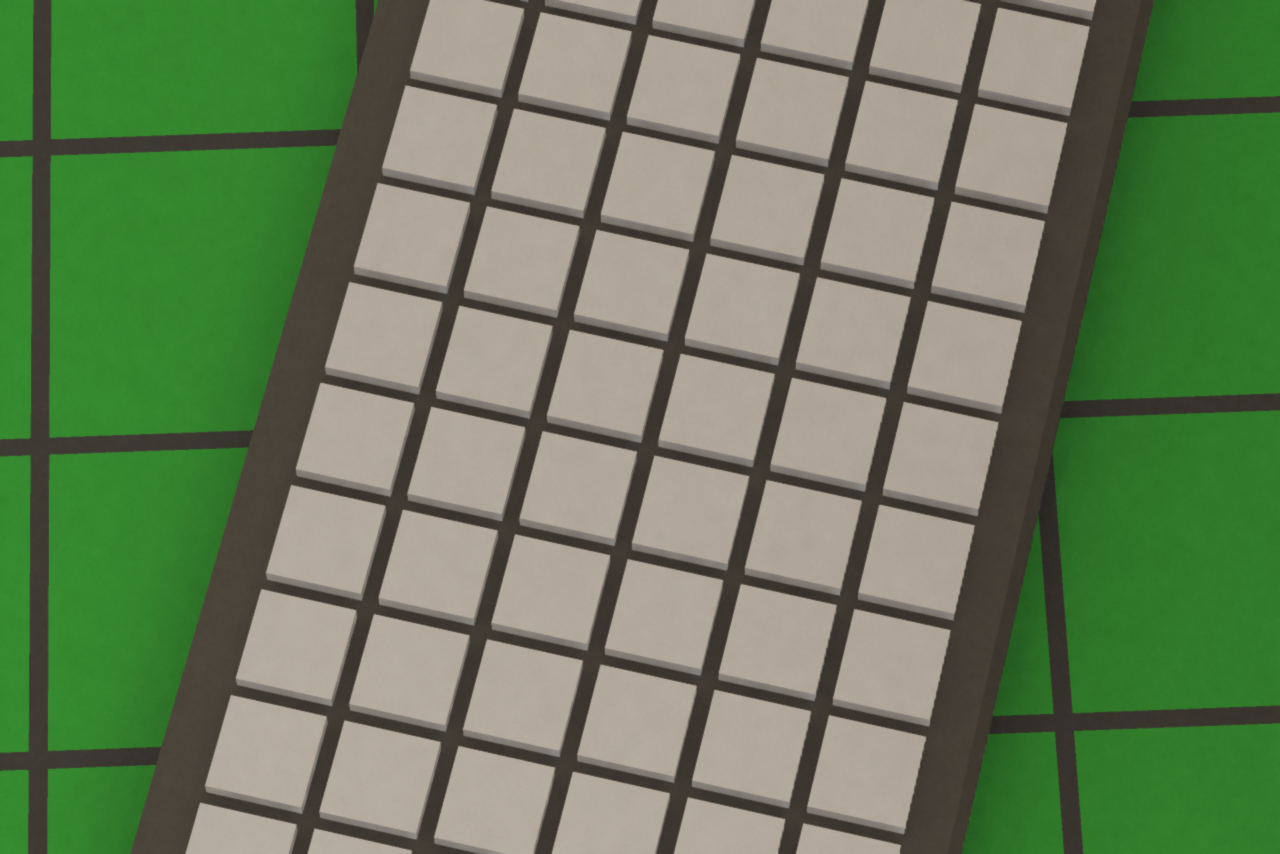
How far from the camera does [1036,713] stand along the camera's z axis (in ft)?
2.934

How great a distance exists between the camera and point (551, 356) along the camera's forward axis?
0.905m

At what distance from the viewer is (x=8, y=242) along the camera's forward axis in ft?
3.048

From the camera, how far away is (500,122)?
0.923 metres

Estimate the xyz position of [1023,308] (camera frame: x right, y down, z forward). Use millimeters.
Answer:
(64, -20, 907)

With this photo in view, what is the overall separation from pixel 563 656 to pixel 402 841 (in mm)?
40

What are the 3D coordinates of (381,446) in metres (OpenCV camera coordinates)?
(-0.043, 0.003, 0.895)

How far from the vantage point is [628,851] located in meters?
0.867

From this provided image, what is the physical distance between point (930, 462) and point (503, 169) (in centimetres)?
8.9

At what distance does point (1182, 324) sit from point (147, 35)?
0.613 ft

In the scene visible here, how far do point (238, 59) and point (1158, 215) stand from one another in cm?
16.2

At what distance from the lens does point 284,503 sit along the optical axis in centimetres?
89.4

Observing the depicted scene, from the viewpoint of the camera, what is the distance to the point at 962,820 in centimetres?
87.3

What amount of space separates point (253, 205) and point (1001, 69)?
0.130 meters

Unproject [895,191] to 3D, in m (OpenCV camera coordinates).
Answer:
(0.043, -0.040, 0.914)

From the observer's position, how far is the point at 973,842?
2.904ft

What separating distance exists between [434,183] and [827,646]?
0.349 feet

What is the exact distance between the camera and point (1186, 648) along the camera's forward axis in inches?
35.39
